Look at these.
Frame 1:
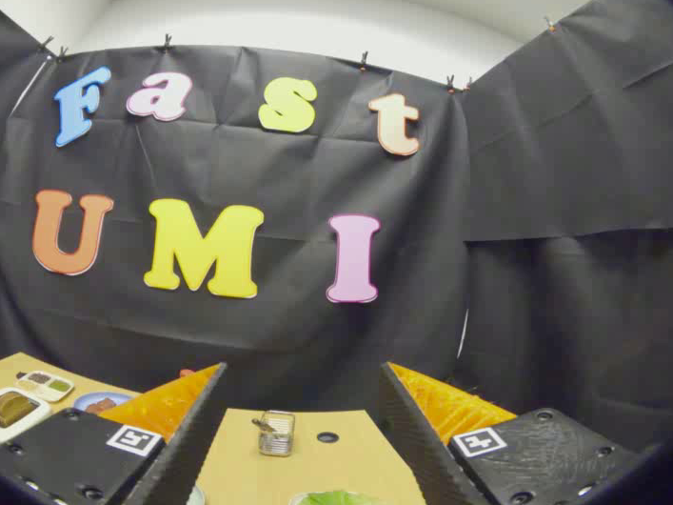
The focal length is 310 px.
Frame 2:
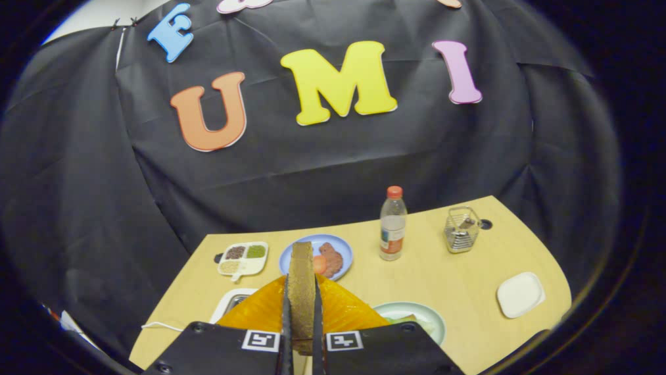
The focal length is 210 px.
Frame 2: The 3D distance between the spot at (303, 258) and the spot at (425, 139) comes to seventy-six centimetres.
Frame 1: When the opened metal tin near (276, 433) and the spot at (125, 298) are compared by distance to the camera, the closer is the opened metal tin near (276, 433).
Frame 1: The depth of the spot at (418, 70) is one hundred four centimetres.
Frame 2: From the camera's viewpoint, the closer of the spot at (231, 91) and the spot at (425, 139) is the spot at (231, 91).
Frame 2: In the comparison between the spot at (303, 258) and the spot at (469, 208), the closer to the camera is the spot at (303, 258).
